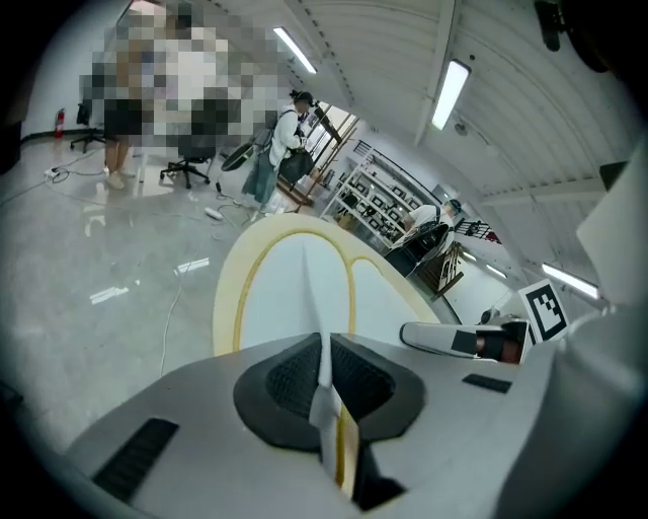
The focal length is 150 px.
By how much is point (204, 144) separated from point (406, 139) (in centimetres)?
389.8

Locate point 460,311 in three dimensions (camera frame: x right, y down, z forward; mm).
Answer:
(5000, 1999, 4467)

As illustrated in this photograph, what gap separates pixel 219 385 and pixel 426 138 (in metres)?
4.152

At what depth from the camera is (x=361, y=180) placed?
3.135m

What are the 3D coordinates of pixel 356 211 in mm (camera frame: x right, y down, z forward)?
(695, -1057, 3334)

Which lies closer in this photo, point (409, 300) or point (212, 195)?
point (409, 300)

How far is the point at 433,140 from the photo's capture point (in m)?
2.287

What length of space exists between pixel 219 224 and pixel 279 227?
1381 mm

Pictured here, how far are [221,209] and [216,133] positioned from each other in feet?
2.999

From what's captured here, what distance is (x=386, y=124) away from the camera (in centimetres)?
283.2

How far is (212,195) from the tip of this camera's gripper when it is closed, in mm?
2280

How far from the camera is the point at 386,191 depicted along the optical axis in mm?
2903

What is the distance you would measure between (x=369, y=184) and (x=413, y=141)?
1.571 meters

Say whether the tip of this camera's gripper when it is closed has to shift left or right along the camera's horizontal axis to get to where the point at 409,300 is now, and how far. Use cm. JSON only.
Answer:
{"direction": "right", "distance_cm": 40.4}

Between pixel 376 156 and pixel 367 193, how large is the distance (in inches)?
31.25

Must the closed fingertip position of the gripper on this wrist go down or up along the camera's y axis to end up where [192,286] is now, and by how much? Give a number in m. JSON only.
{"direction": "down", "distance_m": 0.130}

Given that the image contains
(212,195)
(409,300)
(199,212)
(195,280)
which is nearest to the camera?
(409,300)

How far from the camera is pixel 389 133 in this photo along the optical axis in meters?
2.921

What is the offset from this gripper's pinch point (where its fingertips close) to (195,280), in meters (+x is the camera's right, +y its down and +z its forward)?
(-0.884, 0.096, 0.736)

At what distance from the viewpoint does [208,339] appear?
0.660 metres

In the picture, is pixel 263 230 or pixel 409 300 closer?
pixel 263 230

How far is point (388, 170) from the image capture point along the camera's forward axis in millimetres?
2939

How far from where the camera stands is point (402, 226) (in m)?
3.050

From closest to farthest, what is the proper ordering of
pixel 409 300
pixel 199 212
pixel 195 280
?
pixel 409 300, pixel 195 280, pixel 199 212

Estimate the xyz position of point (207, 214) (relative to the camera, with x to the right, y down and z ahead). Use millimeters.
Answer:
(-1247, -460, 1340)

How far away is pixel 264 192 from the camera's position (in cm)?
187.1
